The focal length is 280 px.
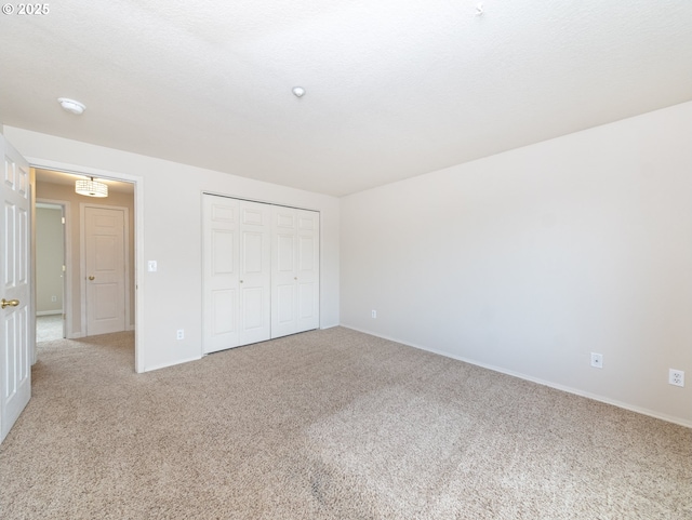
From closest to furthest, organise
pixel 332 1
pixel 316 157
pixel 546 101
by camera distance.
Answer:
1. pixel 332 1
2. pixel 546 101
3. pixel 316 157

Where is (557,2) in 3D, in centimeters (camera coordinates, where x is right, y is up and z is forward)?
(96, 117, 125)

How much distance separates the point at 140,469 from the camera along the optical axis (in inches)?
62.5

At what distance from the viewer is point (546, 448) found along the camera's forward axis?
180 centimetres

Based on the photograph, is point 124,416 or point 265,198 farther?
point 265,198

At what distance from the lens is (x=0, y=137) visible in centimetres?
181

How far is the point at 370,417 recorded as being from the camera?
2135 mm

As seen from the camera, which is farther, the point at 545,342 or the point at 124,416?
the point at 545,342

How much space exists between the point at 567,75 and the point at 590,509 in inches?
95.2

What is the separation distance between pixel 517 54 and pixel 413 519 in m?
2.47

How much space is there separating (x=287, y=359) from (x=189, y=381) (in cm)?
104

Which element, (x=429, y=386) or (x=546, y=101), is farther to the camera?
(x=429, y=386)

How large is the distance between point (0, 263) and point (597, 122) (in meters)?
4.56

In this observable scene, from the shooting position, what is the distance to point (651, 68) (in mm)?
1667

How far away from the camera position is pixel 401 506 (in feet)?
4.48

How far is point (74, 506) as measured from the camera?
4.43 ft

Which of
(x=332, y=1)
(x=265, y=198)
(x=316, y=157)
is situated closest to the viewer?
(x=332, y=1)

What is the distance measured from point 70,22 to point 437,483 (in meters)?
3.01

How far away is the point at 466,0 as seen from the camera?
1230 millimetres

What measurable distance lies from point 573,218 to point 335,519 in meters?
2.93

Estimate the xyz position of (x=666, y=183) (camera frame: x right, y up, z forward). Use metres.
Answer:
(2.45, 0.59, 2.10)

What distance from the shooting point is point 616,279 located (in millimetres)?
2307

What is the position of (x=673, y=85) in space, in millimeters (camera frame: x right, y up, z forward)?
(2181, 1161, 1836)
